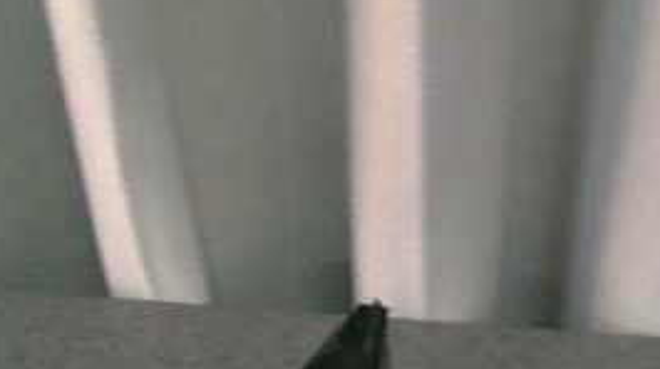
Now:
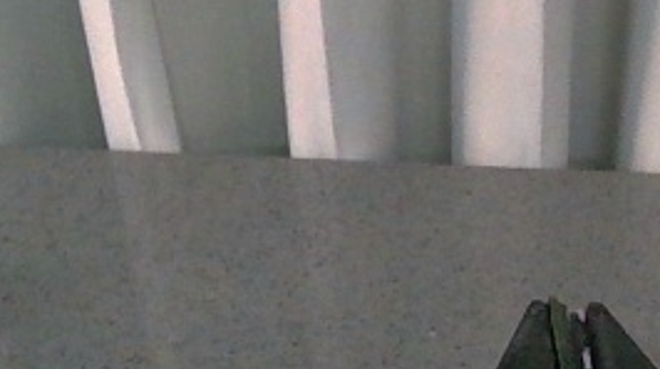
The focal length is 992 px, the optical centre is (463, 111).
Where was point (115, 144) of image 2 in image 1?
[117, 291]
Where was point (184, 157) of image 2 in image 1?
[218, 322]
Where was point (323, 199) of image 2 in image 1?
out of view
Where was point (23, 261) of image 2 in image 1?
out of view
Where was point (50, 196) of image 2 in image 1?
out of view
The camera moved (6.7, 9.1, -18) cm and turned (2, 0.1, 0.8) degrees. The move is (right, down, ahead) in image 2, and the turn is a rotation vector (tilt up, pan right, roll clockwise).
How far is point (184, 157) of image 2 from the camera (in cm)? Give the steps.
Same point in image 1: (218, 322)
Lens distortion: small
With the camera's turn undone = (218, 322) rotated by (-2, -0.1, -0.8) degrees = (217, 362)
Shift in y = 362 - 157 = 205 px
Pixels from centre = 362 - 111 = 251 px
Depth = (focal length × move down - pixels from centre × move ahead) / shift = (992 × 9.1 - 251 × (-18)) / 205 = (9027.2 - (-4518)) / 205 = 13545.2 / 205 = 66.1 cm
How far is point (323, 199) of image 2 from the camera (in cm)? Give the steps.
Same point in image 1: out of view, so can't triangulate
Depth ≈ 61.7 cm
